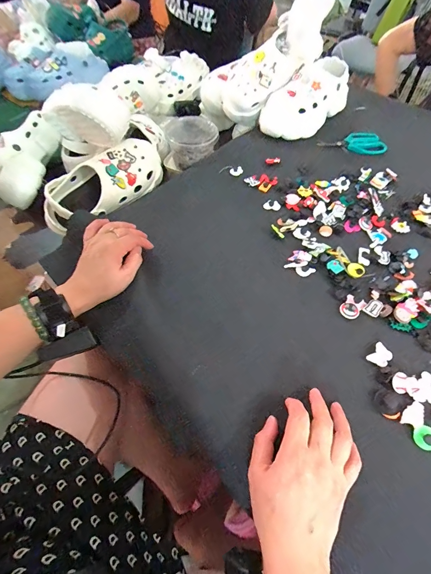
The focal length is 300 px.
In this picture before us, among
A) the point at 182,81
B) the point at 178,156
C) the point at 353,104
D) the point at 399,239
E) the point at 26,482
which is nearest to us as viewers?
the point at 26,482

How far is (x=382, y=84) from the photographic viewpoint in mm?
978

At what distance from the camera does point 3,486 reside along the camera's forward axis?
1.350ft

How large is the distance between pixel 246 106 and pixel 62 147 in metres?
0.431

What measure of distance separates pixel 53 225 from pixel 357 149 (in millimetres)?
674

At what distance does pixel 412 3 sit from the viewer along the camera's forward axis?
5.532 ft

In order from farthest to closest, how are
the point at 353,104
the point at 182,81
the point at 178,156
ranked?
the point at 182,81 > the point at 353,104 > the point at 178,156

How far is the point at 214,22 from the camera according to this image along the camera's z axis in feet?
3.641

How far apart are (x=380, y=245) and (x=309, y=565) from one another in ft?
1.432

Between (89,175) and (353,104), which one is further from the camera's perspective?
(353,104)

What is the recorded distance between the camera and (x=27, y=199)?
666 mm

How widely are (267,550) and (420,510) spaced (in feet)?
0.593

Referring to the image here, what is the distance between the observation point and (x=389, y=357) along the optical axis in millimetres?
384

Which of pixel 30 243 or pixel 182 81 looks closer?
pixel 30 243

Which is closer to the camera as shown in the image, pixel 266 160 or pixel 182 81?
pixel 266 160

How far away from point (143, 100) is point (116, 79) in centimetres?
8.6

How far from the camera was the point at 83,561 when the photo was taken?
35.3 centimetres

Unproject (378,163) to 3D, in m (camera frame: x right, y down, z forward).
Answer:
(0.371, -0.282, 0.679)

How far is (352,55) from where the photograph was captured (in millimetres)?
1730

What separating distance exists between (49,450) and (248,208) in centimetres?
51.1

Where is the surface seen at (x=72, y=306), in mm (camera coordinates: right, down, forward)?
(-188, 26, 394)

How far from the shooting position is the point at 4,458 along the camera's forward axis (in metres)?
0.433

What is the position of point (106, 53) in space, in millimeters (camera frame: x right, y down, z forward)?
(-376, -809, 1033)
